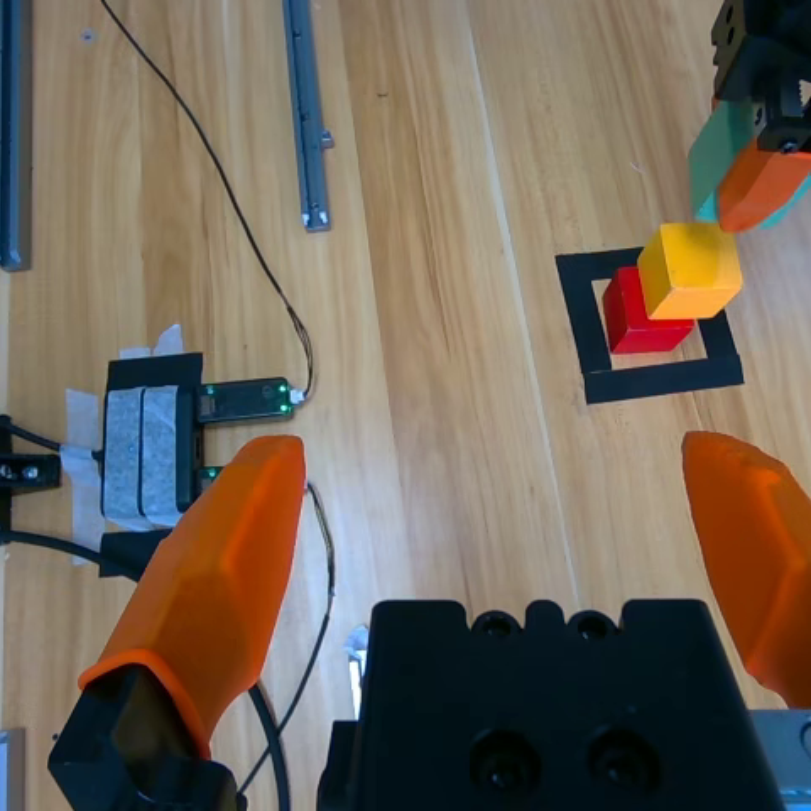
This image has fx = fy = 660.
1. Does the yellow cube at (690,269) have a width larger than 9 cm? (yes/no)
no
